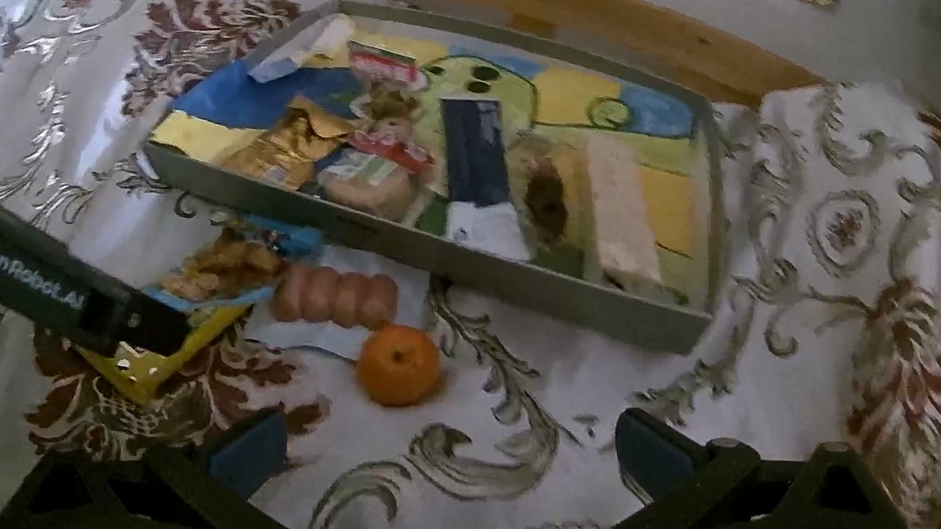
Prompt: With the gripper opened to 20 mm, will the orange fit between the fingers? True or false?
Response: False.

Prompt: depth check: the grey tray vs the yellow cracker pack at 135,369, which is farther
Reply in plain English.
Response: That's the grey tray.

Prompt: Find the depth of the blue-edged biscuit pack at 227,264. A rough figure will do. Reply in plain English.
Response: The camera is 240 mm from the blue-edged biscuit pack at 227,264.

Prompt: need distance the grey tray at 513,273 to the blue-edged biscuit pack at 227,264
A rough figure will do. Reply in plain English.
Response: 143 mm or so.

